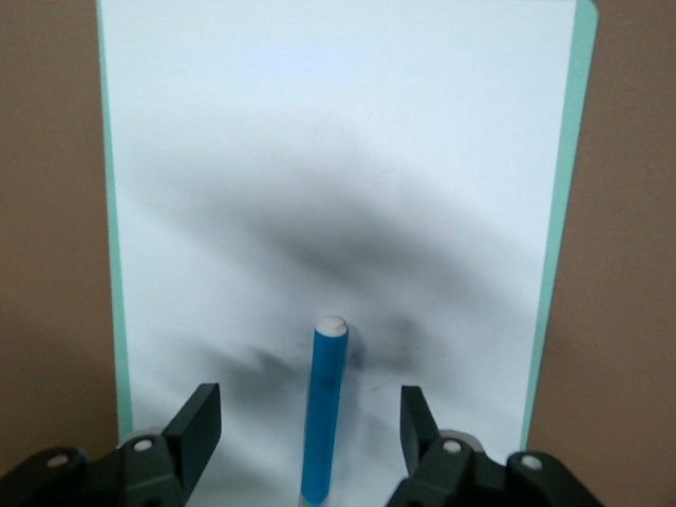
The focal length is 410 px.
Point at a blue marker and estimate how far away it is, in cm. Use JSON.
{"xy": [330, 345], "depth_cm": 19.7}
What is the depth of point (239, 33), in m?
0.185
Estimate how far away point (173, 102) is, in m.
0.192
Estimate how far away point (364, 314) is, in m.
0.205
